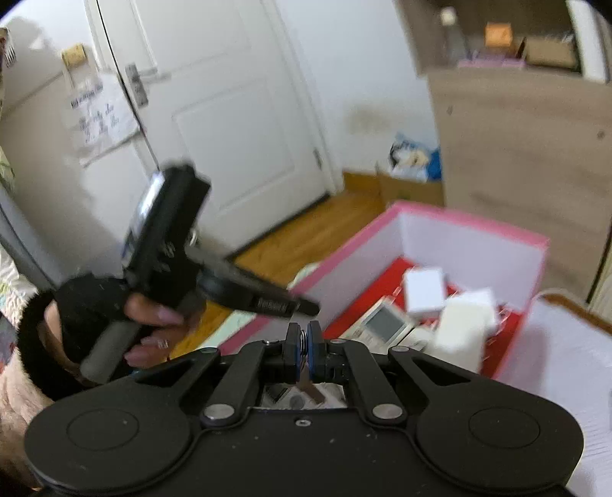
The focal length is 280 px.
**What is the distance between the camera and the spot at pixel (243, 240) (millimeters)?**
I'd estimate 1396 mm.

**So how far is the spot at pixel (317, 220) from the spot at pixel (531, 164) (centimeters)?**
That's roughly 109.2 cm.

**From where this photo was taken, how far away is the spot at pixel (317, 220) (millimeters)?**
Approximately 1437 mm.

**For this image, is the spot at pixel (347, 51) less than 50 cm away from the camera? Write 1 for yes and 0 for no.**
0

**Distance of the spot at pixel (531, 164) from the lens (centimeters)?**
It's about 41.7 cm away.

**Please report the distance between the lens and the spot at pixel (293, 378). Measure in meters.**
It's about 0.090 m away.

